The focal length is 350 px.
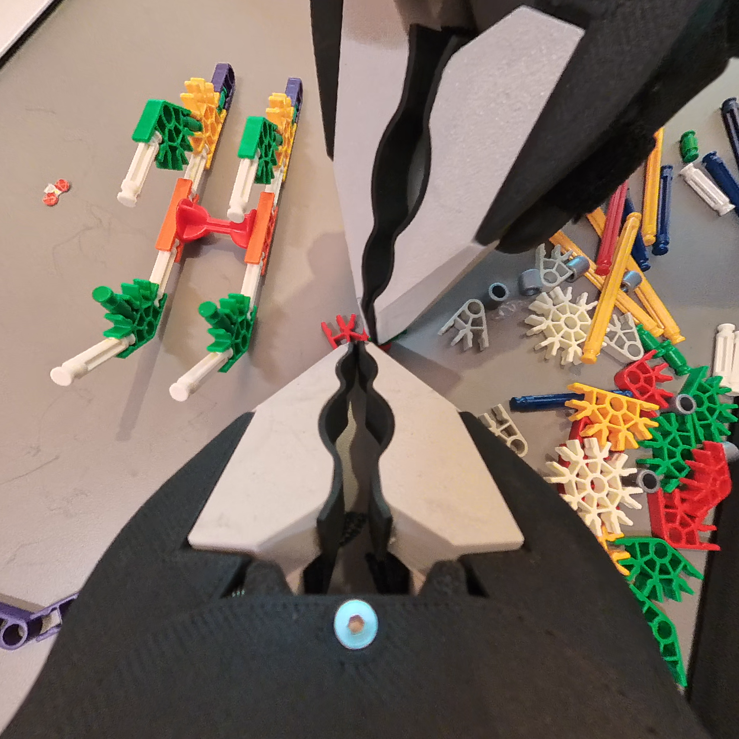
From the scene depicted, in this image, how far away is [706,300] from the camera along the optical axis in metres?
0.18

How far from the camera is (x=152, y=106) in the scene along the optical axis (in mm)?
135

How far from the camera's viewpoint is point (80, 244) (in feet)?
0.52

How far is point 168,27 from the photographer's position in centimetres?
19.8

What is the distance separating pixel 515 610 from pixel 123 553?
6.6 centimetres

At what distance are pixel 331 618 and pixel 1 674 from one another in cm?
15.5

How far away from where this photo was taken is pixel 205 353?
0.15 m

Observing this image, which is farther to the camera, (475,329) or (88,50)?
(88,50)

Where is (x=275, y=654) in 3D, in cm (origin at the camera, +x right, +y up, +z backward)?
(-1.3, -3.8, -4.4)

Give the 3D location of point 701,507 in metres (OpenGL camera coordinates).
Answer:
(0.138, -0.058, -0.147)

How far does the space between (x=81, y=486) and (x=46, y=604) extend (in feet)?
0.14

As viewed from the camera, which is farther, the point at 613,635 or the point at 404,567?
the point at 404,567

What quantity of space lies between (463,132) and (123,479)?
0.534 ft

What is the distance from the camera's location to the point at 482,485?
7.5 centimetres

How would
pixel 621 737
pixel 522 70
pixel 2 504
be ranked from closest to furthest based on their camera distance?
pixel 621 737
pixel 522 70
pixel 2 504

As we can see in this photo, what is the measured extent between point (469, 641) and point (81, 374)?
0.12m

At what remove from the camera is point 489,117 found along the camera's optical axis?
0.08 meters

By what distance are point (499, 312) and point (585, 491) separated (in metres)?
0.09

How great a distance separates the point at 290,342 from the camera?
157 millimetres

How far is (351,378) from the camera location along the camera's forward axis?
0.411ft

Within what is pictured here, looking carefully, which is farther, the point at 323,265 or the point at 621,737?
the point at 323,265

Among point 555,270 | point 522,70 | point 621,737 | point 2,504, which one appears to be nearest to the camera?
point 621,737

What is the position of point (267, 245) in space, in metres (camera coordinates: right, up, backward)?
(-0.047, 0.057, -0.160)
